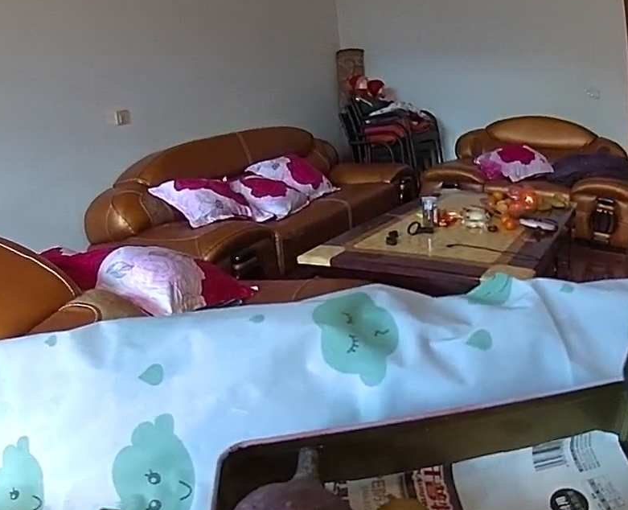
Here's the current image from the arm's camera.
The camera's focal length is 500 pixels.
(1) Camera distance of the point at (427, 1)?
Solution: 4.00 m
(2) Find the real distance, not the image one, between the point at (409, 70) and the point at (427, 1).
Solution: 0.71 m
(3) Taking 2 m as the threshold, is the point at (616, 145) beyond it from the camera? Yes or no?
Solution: Yes
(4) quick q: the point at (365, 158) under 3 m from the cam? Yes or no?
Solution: No
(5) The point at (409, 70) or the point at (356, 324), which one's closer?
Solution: The point at (356, 324)
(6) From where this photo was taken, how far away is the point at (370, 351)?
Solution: 0.24 m
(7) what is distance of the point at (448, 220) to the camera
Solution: 1.95 m
